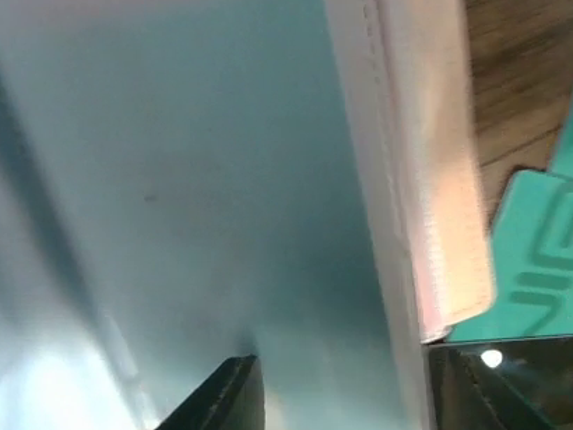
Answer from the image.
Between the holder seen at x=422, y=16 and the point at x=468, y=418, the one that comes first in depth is the point at x=468, y=418.
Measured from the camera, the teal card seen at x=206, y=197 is 0.106 m away.
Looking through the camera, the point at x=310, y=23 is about 0.096 m away.
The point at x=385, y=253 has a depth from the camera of 0.119 m.
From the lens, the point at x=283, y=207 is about 0.109 m away.
